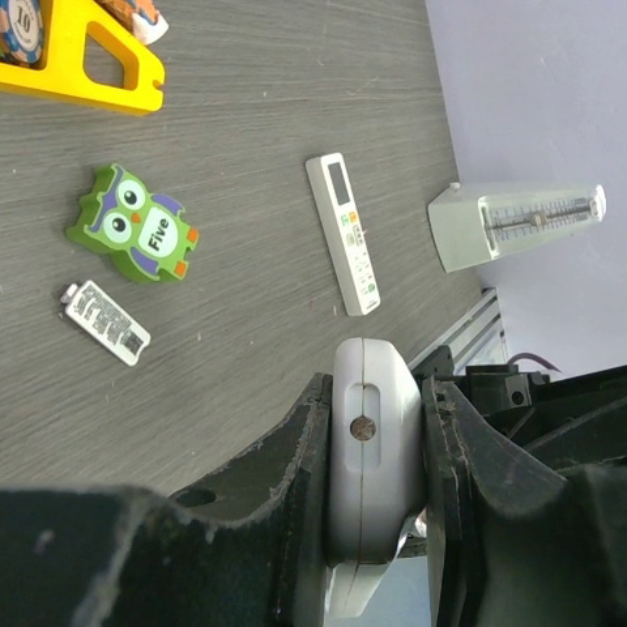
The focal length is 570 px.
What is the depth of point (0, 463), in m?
0.28
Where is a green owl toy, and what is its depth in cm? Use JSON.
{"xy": [131, 227], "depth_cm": 32.8}
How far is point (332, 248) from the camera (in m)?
0.52
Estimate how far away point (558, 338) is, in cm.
85.3
